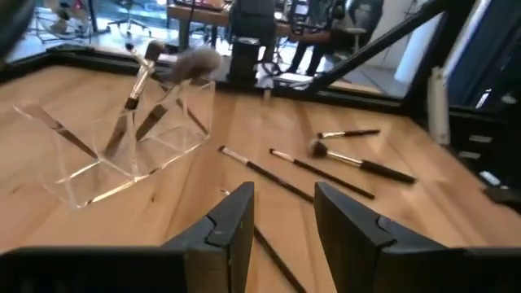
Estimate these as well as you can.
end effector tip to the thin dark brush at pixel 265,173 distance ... 20.0 cm
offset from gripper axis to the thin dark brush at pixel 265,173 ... 0.7 cm to the left, 7.8 cm down
